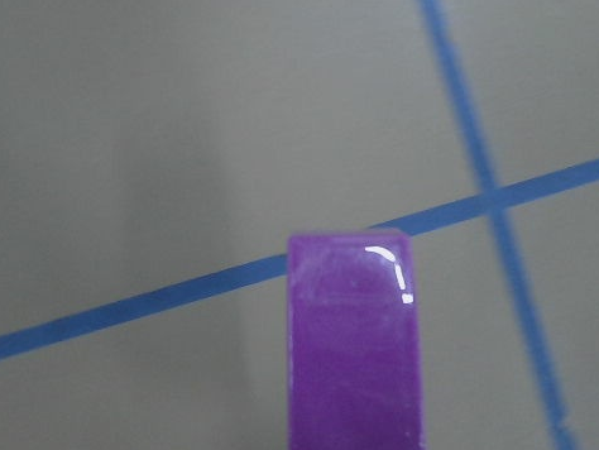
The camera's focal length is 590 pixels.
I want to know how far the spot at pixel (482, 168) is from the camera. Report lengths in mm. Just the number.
272
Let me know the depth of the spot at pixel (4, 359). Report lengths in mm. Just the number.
266
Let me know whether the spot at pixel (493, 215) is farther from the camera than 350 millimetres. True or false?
false
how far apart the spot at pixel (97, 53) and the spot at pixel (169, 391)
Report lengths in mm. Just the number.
160
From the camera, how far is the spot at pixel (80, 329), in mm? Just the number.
267
